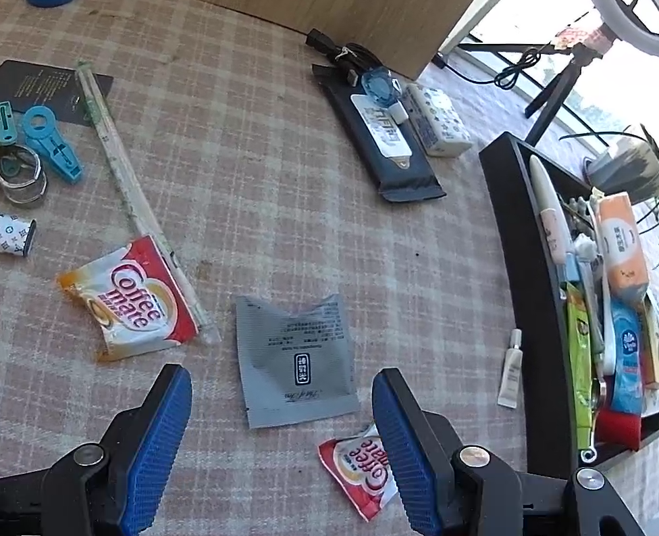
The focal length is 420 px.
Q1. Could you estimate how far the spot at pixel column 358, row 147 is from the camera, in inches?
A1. ~13.3in

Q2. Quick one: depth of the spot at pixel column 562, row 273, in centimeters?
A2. ~34.1cm

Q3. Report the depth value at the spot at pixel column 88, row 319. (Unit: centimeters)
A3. ~19.1cm

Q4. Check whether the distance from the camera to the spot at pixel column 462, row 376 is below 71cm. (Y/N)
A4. Y

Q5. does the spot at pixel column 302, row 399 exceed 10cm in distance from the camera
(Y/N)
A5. Y

